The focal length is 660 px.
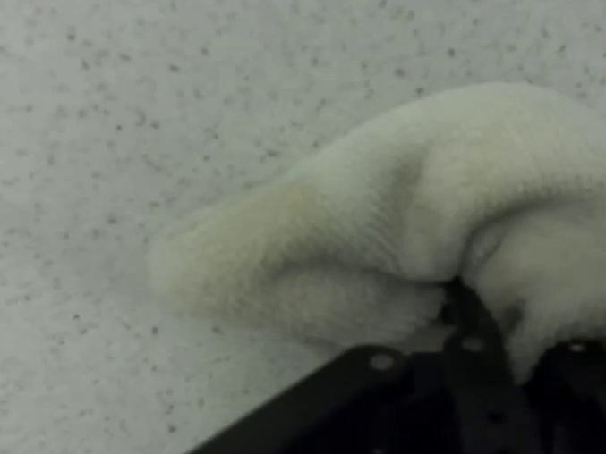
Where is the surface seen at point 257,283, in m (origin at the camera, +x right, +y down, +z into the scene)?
(-0.011, 0.013, 0.157)

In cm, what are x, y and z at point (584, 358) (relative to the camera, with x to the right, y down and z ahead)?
(5.2, 2.5, 11.8)

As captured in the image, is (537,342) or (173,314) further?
(173,314)

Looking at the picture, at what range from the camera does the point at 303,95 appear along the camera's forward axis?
0.151 metres

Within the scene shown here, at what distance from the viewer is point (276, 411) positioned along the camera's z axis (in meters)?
0.107

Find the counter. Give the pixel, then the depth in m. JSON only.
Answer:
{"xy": [10, 133], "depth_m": 0.155}

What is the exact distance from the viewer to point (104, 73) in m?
0.149

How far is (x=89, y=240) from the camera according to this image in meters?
0.167

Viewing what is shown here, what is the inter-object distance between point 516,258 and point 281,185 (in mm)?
55

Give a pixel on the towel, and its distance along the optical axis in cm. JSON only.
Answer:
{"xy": [502, 167], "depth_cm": 13.3}

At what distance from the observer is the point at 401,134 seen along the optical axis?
0.141 metres

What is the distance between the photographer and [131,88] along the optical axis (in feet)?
0.494

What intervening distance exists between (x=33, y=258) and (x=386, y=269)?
8.8cm

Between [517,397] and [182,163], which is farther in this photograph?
[182,163]

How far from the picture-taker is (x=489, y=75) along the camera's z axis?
0.148 m

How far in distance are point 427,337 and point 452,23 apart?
0.076m

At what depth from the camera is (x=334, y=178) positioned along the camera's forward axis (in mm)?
144

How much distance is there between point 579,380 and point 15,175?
0.131 metres

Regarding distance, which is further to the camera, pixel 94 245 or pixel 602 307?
pixel 94 245
